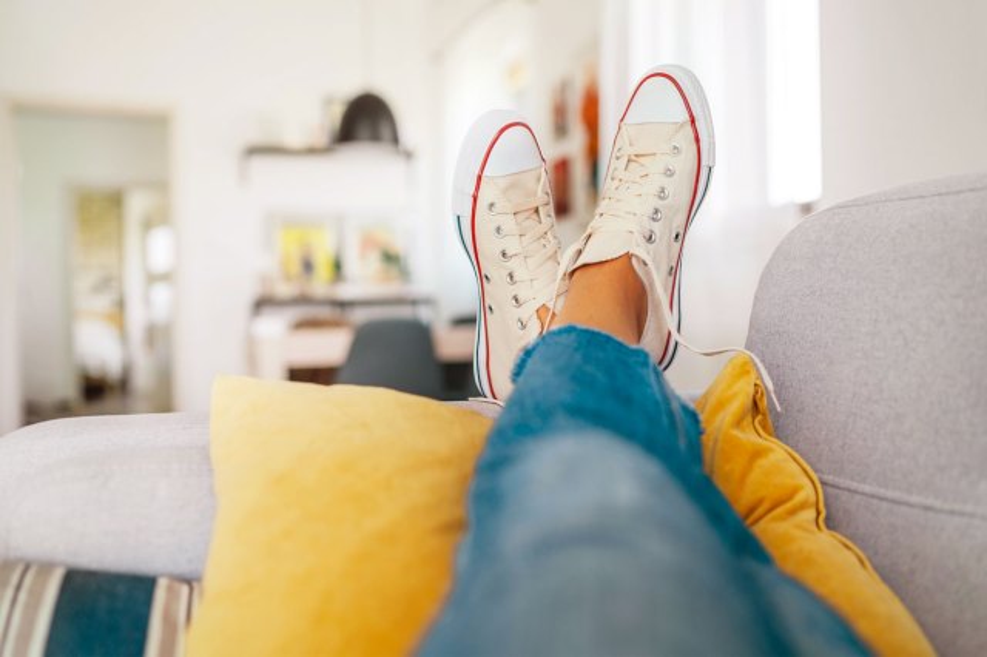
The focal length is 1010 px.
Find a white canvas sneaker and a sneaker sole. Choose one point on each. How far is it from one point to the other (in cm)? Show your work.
White canvas sneaker: at (656, 199), depth ≈ 81.8 cm
Sneaker sole: at (704, 170), depth ≈ 86.1 cm
Offset across the image ≈ 5.7 cm
Depth offset = 86.1 − 81.8 = 4.3 cm
Total distance = √(offset across the image² + depth offset²) = √(5.7² + 4.3²) = 7.1 cm
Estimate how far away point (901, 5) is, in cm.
92.5
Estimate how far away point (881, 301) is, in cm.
55.1
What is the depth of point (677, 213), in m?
0.83
